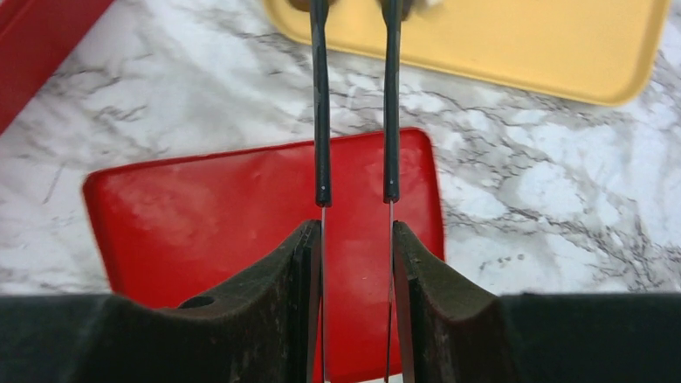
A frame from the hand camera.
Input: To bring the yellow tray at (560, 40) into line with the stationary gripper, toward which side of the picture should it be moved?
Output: Left
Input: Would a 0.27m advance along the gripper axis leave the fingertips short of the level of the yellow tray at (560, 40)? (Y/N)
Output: N
